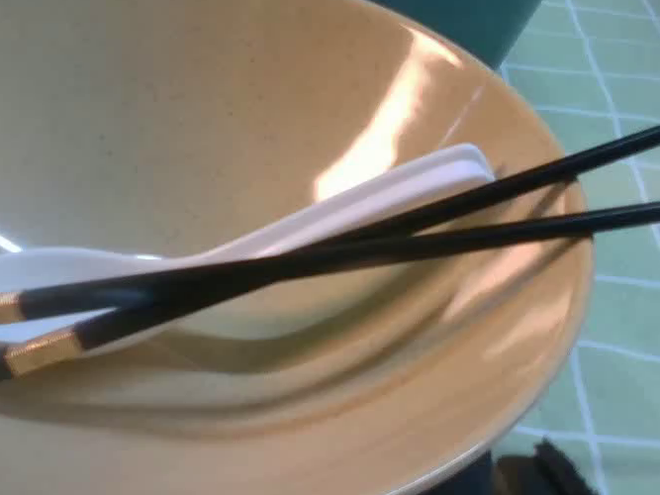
The real-world distance between point x=220, y=219 and point x=478, y=100 is approximately 9 cm.
The z-distance from the camera to point x=232, y=174 is 28 cm.
A string stretched from point x=146, y=355 to point x=87, y=22 would measure 11 cm.
The camera is separated from point x=402, y=121 by 28 cm.
Looking through the camera, point x=478, y=100 is about 26 cm away.
The camera sees point x=87, y=22 at a depth of 28 cm.
Point x=220, y=219 sits 28 cm from the camera.
In this image, the depth of point x=289, y=208 is roughly 28 cm.
